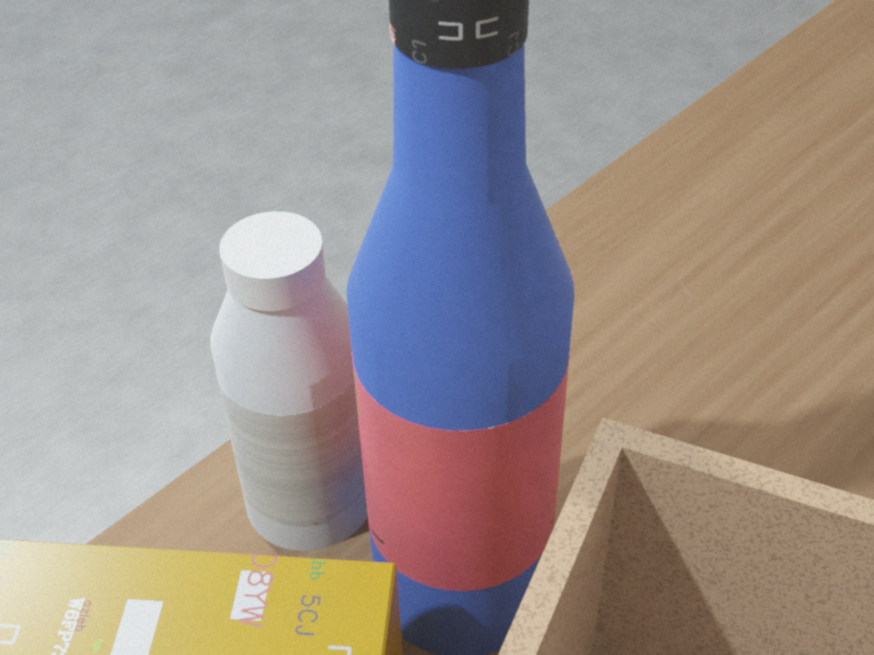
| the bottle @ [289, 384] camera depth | 35.7 centimetres |
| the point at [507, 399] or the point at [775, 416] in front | the point at [507, 399] |
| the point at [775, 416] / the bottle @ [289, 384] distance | 20.4 centimetres |
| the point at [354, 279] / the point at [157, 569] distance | 10.5 centimetres |
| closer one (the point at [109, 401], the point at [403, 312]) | the point at [403, 312] |
